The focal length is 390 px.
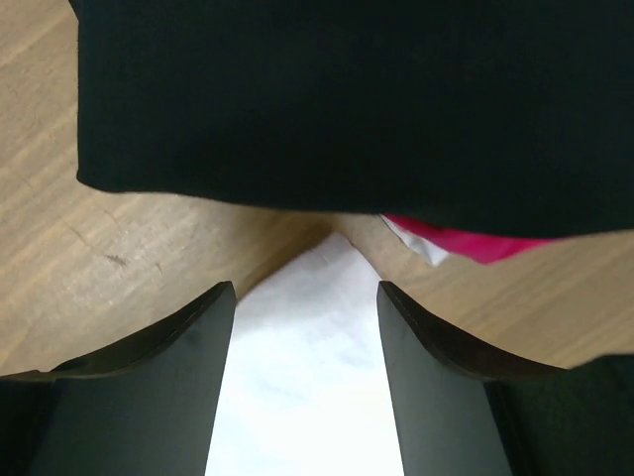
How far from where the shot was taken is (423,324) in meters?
0.099

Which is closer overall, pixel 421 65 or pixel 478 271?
pixel 421 65

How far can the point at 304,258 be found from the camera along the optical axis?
7.11 inches

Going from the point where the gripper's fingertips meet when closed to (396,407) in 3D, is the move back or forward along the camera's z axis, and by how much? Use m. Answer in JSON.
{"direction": "back", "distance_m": 0.035}

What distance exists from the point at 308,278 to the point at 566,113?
0.414ft

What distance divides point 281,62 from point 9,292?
17.0 centimetres

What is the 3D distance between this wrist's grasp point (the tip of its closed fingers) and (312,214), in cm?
4.1

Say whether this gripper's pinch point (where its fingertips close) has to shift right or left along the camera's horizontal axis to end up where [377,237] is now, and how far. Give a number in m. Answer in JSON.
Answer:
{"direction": "right", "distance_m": 0.033}

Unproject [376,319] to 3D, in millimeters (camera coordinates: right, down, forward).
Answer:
(28, 39, 193)

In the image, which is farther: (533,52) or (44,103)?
(44,103)

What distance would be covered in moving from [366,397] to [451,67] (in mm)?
173

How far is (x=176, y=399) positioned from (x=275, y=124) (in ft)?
0.222

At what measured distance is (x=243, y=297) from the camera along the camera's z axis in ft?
0.600

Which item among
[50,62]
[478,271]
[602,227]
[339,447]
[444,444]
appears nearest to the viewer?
[444,444]

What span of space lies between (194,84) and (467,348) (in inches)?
3.32

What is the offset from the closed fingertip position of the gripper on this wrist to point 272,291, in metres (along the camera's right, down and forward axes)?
(-0.016, 0.004, 0.034)

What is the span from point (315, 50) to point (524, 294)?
0.171 m

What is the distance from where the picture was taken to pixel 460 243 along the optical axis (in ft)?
0.375

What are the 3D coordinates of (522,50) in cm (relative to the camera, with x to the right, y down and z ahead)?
(3.9, -3.7, 7.5)

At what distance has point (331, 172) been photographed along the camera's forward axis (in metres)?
0.094

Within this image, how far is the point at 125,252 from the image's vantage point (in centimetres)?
17.2

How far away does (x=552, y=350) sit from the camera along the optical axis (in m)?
0.208

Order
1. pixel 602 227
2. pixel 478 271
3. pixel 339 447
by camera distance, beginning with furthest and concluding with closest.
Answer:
pixel 339 447, pixel 478 271, pixel 602 227

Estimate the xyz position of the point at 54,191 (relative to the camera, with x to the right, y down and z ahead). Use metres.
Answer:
(-0.112, -0.020, 0.162)

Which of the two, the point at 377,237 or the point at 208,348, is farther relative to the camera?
the point at 377,237

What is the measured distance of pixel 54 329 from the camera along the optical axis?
17.8 centimetres

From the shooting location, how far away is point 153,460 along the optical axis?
7.8cm
